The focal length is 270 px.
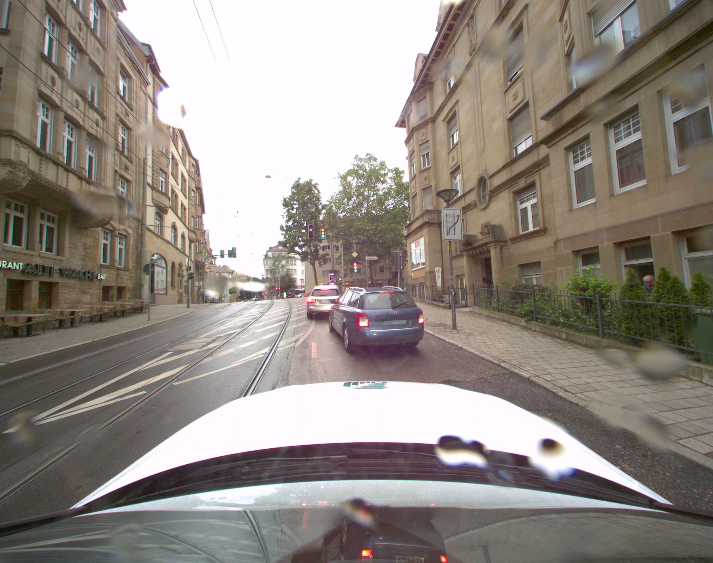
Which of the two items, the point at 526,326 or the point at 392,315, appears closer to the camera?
the point at 392,315

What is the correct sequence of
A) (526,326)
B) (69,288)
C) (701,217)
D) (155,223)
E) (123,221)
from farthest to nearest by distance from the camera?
(155,223) → (123,221) → (69,288) → (526,326) → (701,217)

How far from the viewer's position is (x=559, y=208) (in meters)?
8.43

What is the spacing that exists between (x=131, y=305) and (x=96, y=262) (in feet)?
9.87

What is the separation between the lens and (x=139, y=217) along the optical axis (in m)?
18.2

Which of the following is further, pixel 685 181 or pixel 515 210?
pixel 515 210

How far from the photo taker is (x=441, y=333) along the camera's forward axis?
7603 mm

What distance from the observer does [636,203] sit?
21.0ft

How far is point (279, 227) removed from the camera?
55.2 metres

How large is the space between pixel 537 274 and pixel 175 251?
29974 millimetres

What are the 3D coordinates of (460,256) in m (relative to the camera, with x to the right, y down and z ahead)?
(5.91, -1.37, 15.86)

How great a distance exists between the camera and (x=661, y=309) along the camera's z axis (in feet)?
15.2

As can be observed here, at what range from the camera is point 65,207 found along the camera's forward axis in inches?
477

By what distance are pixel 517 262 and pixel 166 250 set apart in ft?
88.0

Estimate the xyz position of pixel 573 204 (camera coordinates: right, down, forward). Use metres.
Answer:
(6.46, -2.26, 8.12)

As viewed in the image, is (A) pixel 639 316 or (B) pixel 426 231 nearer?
(A) pixel 639 316

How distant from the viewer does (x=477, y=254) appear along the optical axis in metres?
14.3

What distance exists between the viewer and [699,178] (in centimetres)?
537

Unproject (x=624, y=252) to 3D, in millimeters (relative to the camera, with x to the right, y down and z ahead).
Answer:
(6792, -700, 6883)

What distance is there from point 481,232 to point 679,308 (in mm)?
9713

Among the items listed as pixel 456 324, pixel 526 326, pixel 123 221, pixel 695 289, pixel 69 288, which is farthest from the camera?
pixel 123 221

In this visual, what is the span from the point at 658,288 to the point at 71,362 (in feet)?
39.8

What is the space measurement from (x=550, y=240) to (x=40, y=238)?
2010cm
